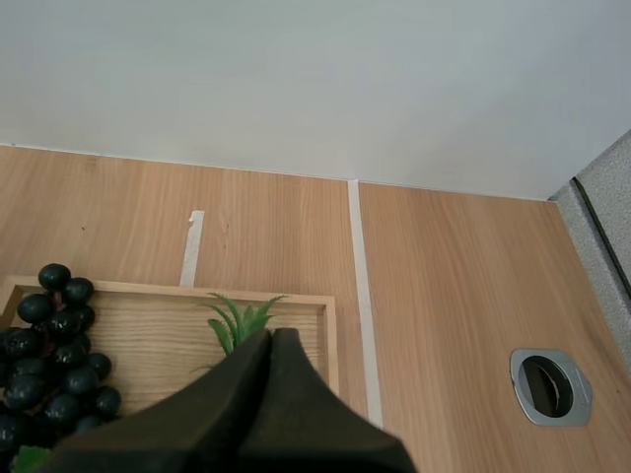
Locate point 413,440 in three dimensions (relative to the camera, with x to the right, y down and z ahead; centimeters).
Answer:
(7.8, 16.4, 31.0)

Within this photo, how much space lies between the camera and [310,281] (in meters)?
0.365

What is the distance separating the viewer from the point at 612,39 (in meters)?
0.301

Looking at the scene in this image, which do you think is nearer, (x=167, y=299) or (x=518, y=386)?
(x=167, y=299)

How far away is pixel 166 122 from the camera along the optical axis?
358 millimetres

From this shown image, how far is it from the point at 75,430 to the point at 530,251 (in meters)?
0.453

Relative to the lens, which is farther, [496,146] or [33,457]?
[496,146]

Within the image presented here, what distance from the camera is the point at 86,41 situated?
287 millimetres

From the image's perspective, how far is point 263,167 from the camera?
1.361 ft

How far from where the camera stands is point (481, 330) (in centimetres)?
37.2

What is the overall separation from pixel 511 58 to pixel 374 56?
0.114 metres

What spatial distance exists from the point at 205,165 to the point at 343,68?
182 millimetres

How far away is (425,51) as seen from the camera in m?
0.303

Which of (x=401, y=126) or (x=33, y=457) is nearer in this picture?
(x=33, y=457)

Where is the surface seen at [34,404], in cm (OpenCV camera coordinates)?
(-16.8, 9.7, 22.4)

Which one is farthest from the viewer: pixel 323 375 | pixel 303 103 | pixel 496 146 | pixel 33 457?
pixel 496 146

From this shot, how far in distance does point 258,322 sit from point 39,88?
274 mm

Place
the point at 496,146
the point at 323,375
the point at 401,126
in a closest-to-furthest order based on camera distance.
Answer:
the point at 323,375 < the point at 401,126 < the point at 496,146

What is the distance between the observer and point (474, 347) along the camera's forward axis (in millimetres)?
361

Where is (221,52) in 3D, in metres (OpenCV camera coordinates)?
(-0.076, -0.148, 0.298)

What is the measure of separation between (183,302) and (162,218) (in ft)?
0.313

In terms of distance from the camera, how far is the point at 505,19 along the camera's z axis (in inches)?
11.12

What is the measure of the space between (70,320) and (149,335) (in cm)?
5.8
